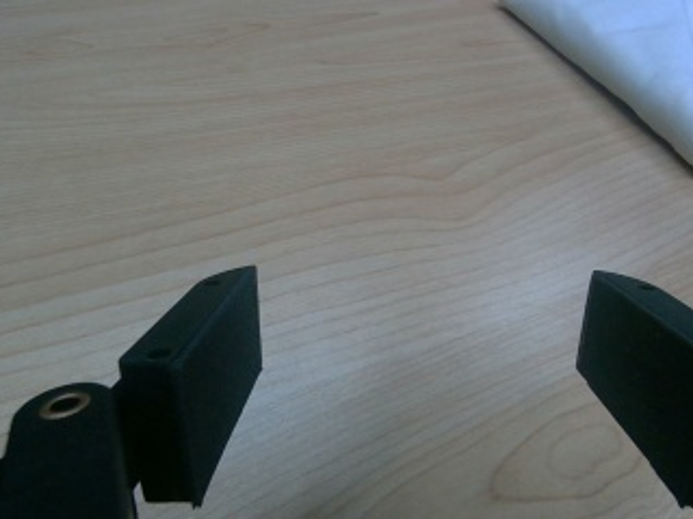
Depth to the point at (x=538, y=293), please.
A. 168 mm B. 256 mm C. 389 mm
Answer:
A
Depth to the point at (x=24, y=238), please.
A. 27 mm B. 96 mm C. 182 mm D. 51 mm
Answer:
C
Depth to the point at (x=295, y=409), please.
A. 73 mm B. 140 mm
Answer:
B
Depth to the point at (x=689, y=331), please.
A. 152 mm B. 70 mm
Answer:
B
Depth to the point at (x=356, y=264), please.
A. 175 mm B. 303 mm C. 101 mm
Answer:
A
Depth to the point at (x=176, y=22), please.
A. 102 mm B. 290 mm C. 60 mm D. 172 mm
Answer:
B
